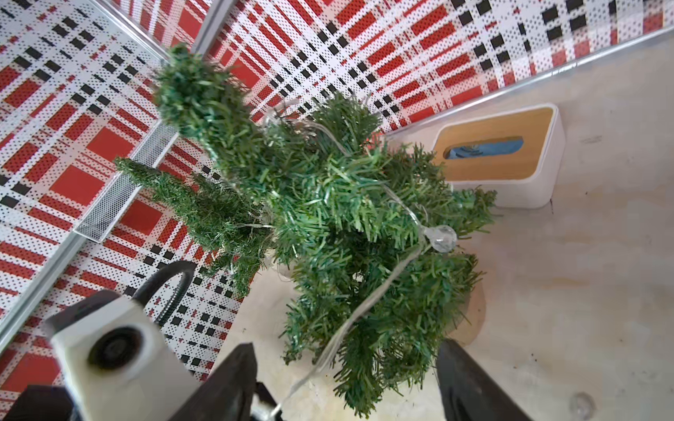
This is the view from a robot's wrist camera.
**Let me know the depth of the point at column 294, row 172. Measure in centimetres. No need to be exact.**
21 cm

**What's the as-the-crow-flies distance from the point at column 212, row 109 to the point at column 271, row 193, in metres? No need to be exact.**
0.07 m

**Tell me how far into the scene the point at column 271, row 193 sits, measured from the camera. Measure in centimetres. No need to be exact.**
21 cm

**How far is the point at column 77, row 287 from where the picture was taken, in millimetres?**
624 mm

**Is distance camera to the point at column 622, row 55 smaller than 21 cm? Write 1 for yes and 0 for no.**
0

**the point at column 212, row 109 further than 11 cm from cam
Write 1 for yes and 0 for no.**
1

